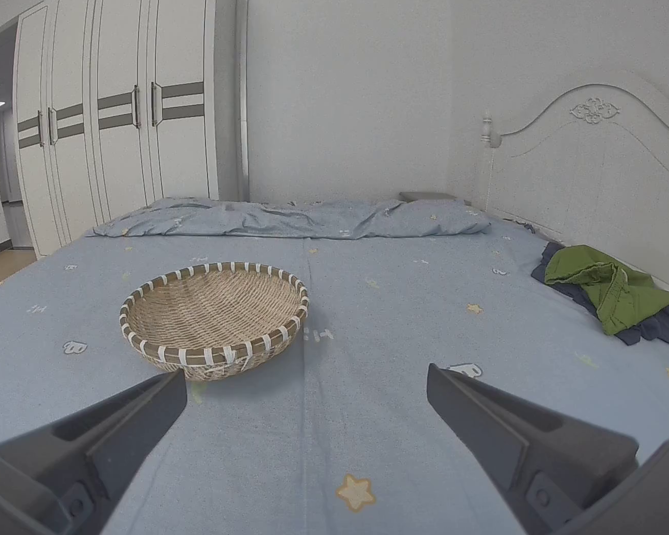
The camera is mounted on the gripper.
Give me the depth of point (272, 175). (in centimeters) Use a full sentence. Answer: Point (272, 175) is at a depth of 179.0 centimeters.
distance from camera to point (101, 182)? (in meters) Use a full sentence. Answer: From the viewpoint of this photo, point (101, 182) is 1.153 meters away.
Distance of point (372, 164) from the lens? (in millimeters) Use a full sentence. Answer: The z-distance from the camera to point (372, 164) is 1850 millimeters.
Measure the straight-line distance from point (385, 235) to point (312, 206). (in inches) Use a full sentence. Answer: Point (385, 235) and point (312, 206) sit about 13.5 inches from each other.
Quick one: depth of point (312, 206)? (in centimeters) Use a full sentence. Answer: From the viewpoint of this photo, point (312, 206) is 107.9 centimeters away.
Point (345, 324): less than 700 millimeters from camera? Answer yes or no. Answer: Yes.
